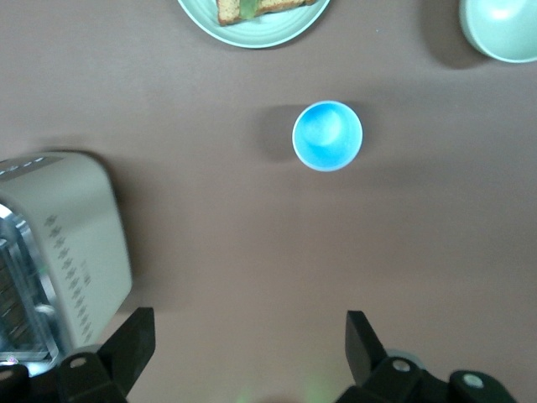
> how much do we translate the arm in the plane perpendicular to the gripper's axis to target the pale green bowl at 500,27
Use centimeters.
27.5 centimetres right; 24.9 centimetres up.
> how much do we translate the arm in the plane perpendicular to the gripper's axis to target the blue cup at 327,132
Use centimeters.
8.5 centimetres right; 13.5 centimetres up.
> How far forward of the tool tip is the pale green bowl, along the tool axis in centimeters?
23.3 centimetres.
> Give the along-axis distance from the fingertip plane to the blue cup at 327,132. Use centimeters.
27.9 centimetres.
